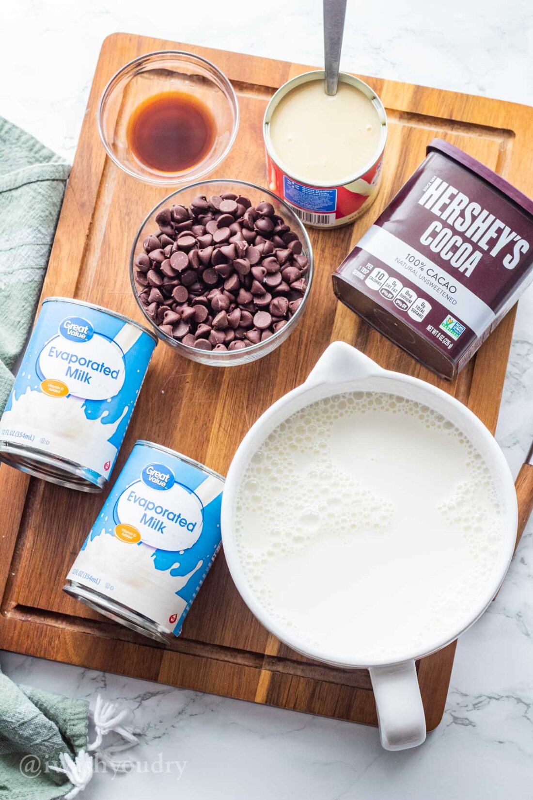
The can of sweetened condensed milk has a width of 7.4 cm.
Edge to edge, the glass bowl of chocolate chips at <221, 271> spans 11.6 cm.
Edge to edge, the glass bowl at <254, 199> spans 12.0 cm.
Along the camera's viewing axis, the glass bowl of chocolate chips at <221, 271> is 70.9 cm out.
Relative to the camera, the glass bowl at <254, 199> sits at a depth of 75.1 cm.
